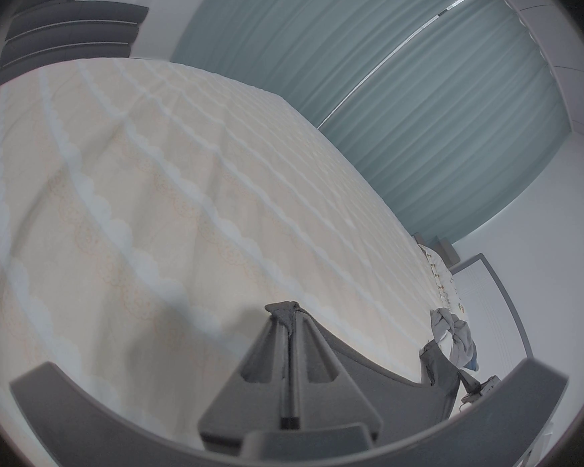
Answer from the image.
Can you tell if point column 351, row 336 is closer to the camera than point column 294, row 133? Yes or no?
Yes.
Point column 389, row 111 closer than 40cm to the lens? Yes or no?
No.
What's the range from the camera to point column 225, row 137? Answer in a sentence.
The camera sees point column 225, row 137 at a depth of 23.8cm.
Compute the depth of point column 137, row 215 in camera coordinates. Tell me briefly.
The depth at point column 137, row 215 is 10.2cm.
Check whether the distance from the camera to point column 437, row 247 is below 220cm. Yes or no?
Yes.
